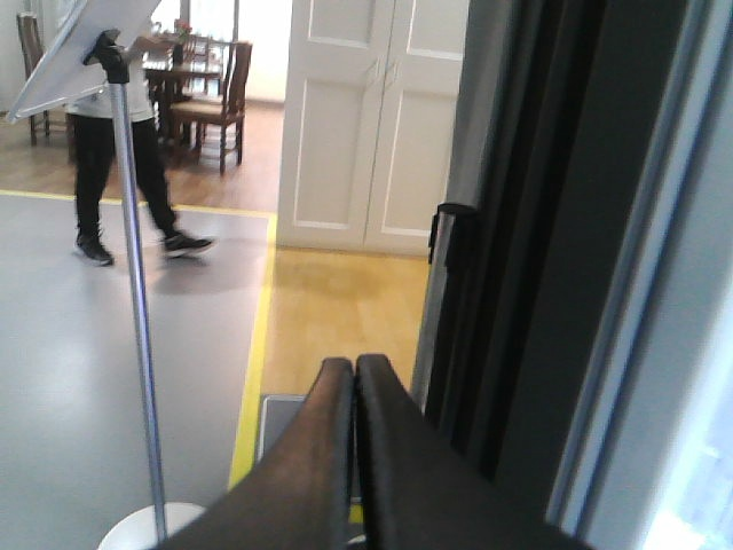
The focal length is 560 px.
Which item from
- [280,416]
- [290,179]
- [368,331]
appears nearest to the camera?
[280,416]

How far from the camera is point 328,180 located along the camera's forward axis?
303.1 centimetres

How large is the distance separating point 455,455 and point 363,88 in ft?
9.63

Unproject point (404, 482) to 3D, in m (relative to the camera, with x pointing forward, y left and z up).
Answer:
(0.072, -0.007, -0.029)

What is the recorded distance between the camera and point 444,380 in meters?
1.01

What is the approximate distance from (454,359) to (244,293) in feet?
5.50

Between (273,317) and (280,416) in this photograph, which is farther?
(273,317)

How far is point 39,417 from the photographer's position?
5.409ft

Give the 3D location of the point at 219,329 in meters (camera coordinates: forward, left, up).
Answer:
(2.213, 0.514, -0.301)

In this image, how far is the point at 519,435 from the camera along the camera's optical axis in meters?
0.34

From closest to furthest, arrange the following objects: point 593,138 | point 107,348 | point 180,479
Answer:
point 593,138, point 180,479, point 107,348

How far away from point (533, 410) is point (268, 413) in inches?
59.85

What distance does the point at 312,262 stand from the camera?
2.93m

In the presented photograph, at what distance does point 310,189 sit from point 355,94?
545 millimetres

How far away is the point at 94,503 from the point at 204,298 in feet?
3.76

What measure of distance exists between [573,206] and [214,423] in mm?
1580

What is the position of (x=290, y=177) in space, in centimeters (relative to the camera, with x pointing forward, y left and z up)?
(299.3, 32.2, 39.6)

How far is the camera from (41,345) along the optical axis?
199.7cm

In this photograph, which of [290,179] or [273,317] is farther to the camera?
[290,179]

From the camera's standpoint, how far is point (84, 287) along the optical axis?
2.44m

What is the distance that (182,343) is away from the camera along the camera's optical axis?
2.10 m

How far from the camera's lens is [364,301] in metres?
2.56

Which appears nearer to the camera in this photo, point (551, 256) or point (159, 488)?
point (551, 256)
